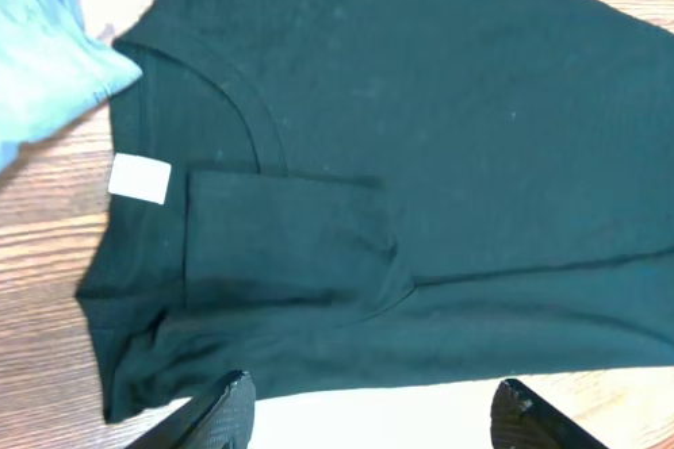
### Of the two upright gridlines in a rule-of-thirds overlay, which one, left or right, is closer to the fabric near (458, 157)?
right

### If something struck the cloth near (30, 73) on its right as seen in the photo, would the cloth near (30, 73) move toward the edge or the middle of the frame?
the edge

